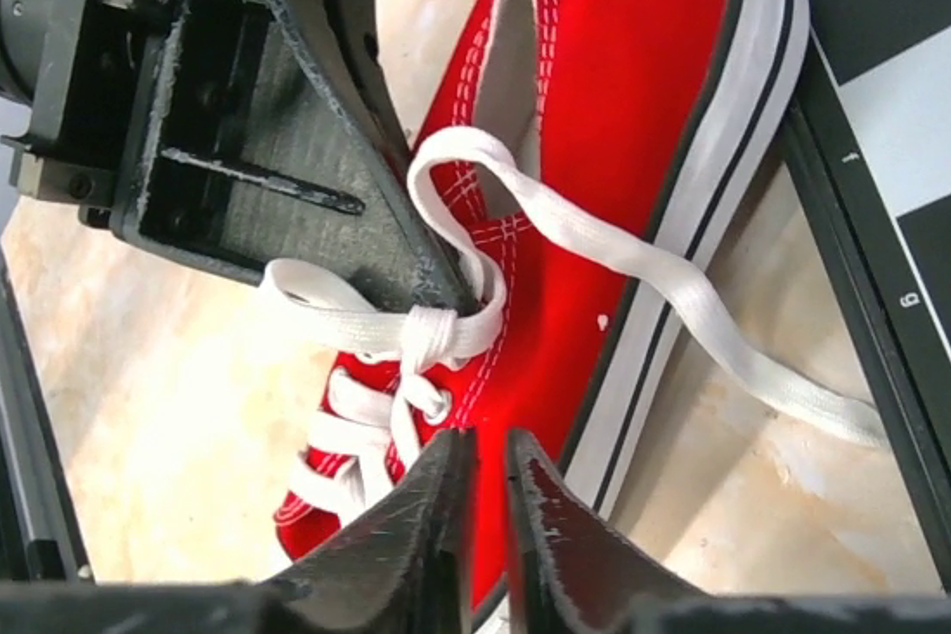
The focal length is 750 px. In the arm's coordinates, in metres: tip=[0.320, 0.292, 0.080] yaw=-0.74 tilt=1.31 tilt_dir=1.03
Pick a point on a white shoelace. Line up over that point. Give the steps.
White shoelace: at (425, 336)
Where the gripper would land: (641, 492)
Error right in the image: about -0.014 m
Error up in the image: about 0.025 m
Image right, in the arm's axes = (cos(yaw), sin(yaw)) = (cos(-0.74), sin(-0.74)) = (0.738, -0.674)
Image up, in the arm's axes = (-sin(yaw), cos(yaw)) = (0.674, 0.738)
Move = error right * image right + error up * image up = -0.014 * (0.738, -0.674) + 0.025 * (0.674, 0.738) = (0.007, 0.028) m
Goal = tip + move = (0.320, 0.292) + (0.007, 0.028) = (0.327, 0.320) m
Length of the move = sqrt(0.007^2 + 0.028^2) = 0.029 m
Lined up before moving (within 0.02 m)? 0.029 >= 0.02, so no
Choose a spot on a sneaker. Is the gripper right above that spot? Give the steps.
Sneaker: at (624, 68)
Where the gripper would land: (641, 492)
Error right in the image: about 0.035 m (as if seen from straight overhead; perspective puts the point's pixel left of the landing spot)
Error up in the image: about 0.076 m
Image right, in the arm's axes = (cos(yaw), sin(yaw)) = (cos(-0.74), sin(-0.74)) = (0.738, -0.674)
Image up, in the arm's axes = (-sin(yaw), cos(yaw)) = (0.674, 0.738)
Move = error right * image right + error up * image up = 0.035 * (0.738, -0.674) + 0.076 * (0.674, 0.738) = (0.077, 0.032) m
Goal = tip + move = (0.320, 0.292) + (0.077, 0.032) = (0.397, 0.324) m
Length of the move = sqrt(0.077^2 + 0.032^2) = 0.083 m
Lined up (within 0.02 m)? 0.083 >= 0.02, so no
